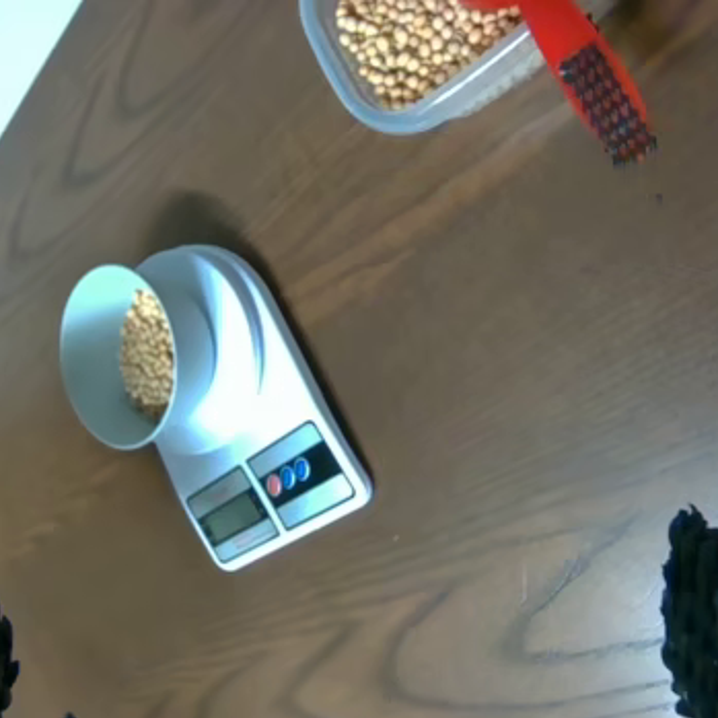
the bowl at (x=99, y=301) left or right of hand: Left.
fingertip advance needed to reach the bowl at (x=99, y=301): 36 cm.
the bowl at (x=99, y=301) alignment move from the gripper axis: Left: 15 cm / down: 8 cm.
